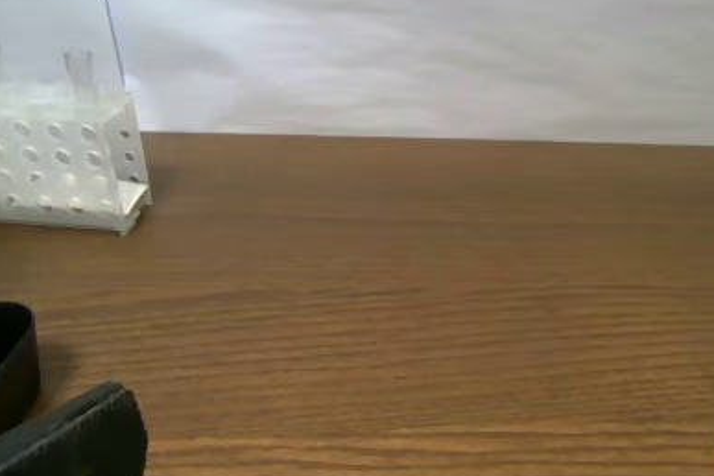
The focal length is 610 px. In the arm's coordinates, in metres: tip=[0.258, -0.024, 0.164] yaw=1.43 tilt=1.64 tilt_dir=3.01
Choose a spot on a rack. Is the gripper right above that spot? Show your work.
Rack: pixel (2, 157)
Where the gripper would land: below the picture
Gap right in the picture: about -0.313 m
Gap up in the picture: about 0.294 m
Picture right, in the arm's axes = (cos(yaw), sin(yaw)) = (cos(1.43), sin(1.43)) = (0.140, 0.990)
Picture up, in the arm's axes = (-sin(yaw), cos(yaw)) = (-0.990, 0.140)
Move = gap right * picture right + gap up * picture up = -0.313 * (0.140, 0.990) + 0.294 * (-0.990, 0.140) = (-0.335, -0.269) m
Goal = tip + move = (0.258, -0.024) + (-0.335, -0.269) = (-0.077, -0.293) m
Length of the move = sqrt((-0.335)^2 + (-0.269)^2) = 0.430 m
Lined up (within 0.02 m)? 0.430 >= 0.02, so no
